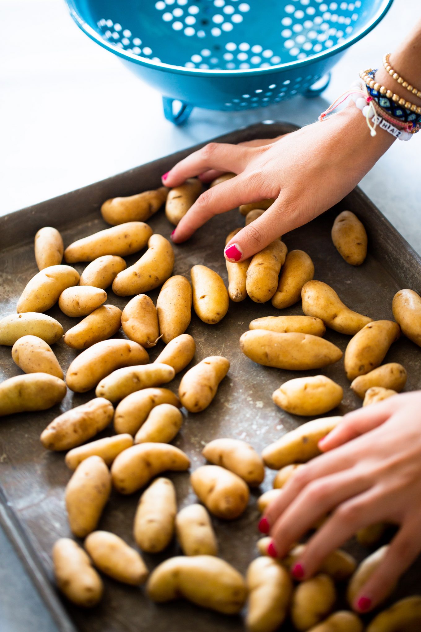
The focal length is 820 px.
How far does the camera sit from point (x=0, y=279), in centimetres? 66.1 centimetres.
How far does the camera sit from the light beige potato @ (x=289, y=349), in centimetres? 58.2 centimetres.
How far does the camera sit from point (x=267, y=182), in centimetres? 64.9 centimetres.
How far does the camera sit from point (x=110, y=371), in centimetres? 58.7 centimetres.
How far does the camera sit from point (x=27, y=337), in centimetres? 59.3 centimetres.
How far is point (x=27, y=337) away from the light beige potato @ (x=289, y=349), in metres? 0.188 metres.
